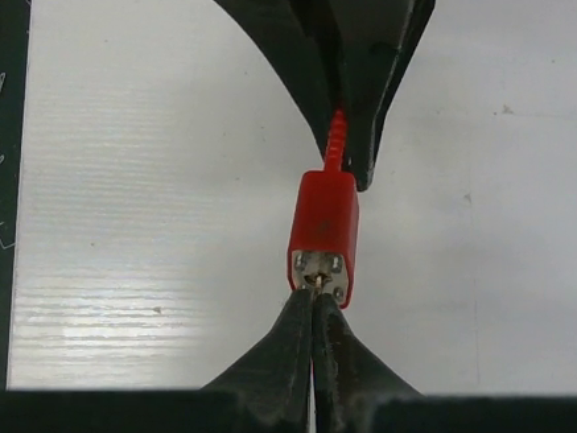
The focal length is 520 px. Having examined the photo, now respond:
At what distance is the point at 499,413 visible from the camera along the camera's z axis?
0.032 metres

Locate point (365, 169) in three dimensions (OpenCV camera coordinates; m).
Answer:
(0.030, -0.018, 0.199)

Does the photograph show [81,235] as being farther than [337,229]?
Yes

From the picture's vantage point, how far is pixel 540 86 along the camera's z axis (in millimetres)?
313

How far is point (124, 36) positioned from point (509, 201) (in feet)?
0.760

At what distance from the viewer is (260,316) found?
0.264m

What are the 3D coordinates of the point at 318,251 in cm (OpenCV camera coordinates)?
(0.9, 1.0, 14.4)

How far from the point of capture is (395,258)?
0.280 metres

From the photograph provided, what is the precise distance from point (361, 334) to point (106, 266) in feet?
0.439

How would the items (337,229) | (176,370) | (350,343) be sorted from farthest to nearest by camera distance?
(176,370)
(337,229)
(350,343)

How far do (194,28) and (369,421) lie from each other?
0.283 m

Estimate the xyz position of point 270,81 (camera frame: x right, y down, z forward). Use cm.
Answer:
(-1.0, -7.4, 28.7)

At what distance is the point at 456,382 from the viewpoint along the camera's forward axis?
0.272m

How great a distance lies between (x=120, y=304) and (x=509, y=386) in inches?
8.34

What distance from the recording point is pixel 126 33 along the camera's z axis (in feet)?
0.919

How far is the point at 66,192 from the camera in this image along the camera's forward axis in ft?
0.858

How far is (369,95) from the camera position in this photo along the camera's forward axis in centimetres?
16.5

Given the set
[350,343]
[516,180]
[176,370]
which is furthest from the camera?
[516,180]

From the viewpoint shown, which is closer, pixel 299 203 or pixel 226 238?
pixel 299 203

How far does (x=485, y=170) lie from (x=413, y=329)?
102 millimetres

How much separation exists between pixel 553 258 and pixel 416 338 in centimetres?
9.8

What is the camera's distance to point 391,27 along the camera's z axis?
0.439ft

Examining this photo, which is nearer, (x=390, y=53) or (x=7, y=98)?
(x=390, y=53)
